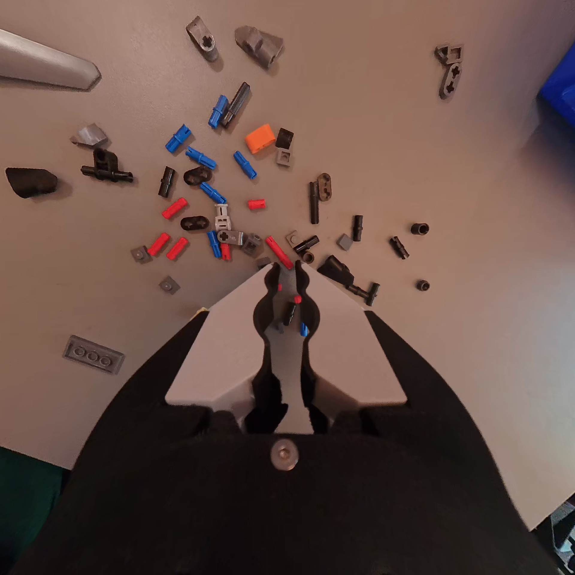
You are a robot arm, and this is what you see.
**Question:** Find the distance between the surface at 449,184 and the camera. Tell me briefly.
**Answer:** Approximately 15.3 cm.

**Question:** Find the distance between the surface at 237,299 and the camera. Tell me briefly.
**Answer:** That's 10.0 cm.

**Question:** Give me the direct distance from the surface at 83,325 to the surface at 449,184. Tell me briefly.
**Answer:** Roughly 24.8 cm in a straight line.

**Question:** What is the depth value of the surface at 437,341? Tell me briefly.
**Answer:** The camera is 18.2 cm from the surface at 437,341.

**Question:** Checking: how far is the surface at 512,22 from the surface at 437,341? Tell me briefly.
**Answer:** Estimated: 19.3 cm.

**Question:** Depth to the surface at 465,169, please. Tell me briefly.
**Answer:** Around 15.1 cm.

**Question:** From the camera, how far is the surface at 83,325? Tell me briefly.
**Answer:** Approximately 15.3 cm.

